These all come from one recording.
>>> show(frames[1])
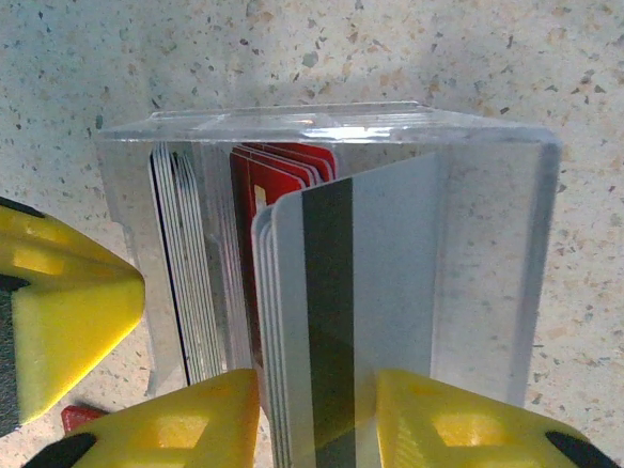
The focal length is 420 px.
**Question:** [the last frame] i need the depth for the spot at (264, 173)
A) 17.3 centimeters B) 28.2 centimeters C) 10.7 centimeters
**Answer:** C)

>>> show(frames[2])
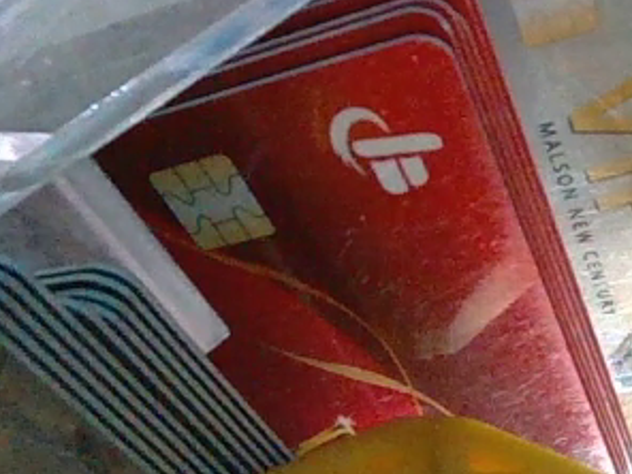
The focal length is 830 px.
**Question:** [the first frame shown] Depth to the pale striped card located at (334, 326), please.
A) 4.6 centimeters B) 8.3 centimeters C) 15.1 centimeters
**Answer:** B)

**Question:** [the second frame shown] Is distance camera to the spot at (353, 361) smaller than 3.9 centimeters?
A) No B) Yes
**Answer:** A)

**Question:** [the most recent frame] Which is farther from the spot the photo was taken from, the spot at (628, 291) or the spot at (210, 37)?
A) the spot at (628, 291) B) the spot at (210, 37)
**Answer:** A)

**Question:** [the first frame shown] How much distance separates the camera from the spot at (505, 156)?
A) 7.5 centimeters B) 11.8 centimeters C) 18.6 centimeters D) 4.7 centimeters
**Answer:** B)

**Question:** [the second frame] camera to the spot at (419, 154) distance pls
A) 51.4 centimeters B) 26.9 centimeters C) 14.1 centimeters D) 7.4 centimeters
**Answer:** D)

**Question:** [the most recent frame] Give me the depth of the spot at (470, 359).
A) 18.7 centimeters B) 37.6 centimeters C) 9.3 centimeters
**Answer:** C)

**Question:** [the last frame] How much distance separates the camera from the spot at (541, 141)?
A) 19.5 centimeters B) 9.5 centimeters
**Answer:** B)

